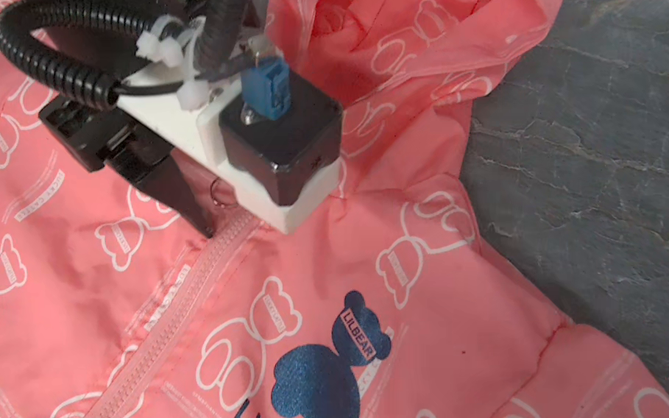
Distance of the navy bear logo at column 324, row 392 from the lens? Report lengths in cm. Round it. Tell me briefly.

24 cm from the camera.

Distance of point column 412, row 160 from the lens? Report lengths in cm. Round it. Tell me briefly.

30 cm from the camera.

Distance of point column 146, row 147 from the lens? Report lengths in cm. Round it. Tell me briefly.

22 cm from the camera.

Distance of point column 358, row 143 from the lens? Report lengths in cm. Round it. Tell me briefly.

31 cm from the camera.

Distance of point column 308, row 140 from the lens? Report lengths in cm. Round it. Tell me briefly.

17 cm from the camera.

Distance of point column 533, row 277 from the lens? Report lengths in cm. Round it. Tell me briefly.

30 cm from the camera.

What's the length of the vector from the navy bear logo at column 324, row 392 to point column 467, row 249? Report lengths in cm. Round it. Tell me briefly.

Approximately 10 cm.

